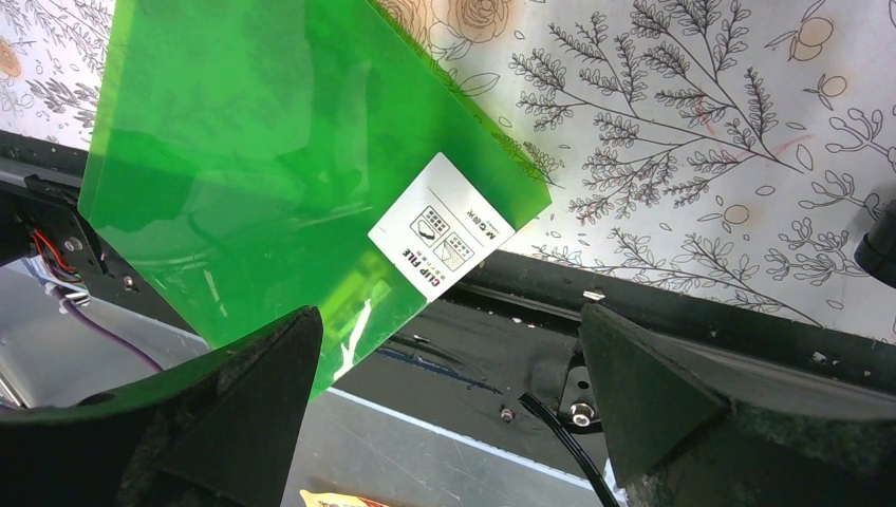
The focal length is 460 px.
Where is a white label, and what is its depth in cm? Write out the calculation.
Position in the image: (440, 229)
Opposite edges: (403, 193), (473, 267)
Apparent size = sqrt((473 - 403)**2 + (267 - 193)**2) = 102 px
Real size ~ 5.2 cm
Depth = focal length * real size / apparent size = 460 * 5.2 / 102 = 23.5 cm
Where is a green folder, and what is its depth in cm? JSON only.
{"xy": [278, 115], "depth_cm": 25.5}
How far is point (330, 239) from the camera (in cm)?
28.1
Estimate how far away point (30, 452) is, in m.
0.049
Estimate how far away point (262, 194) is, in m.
0.290
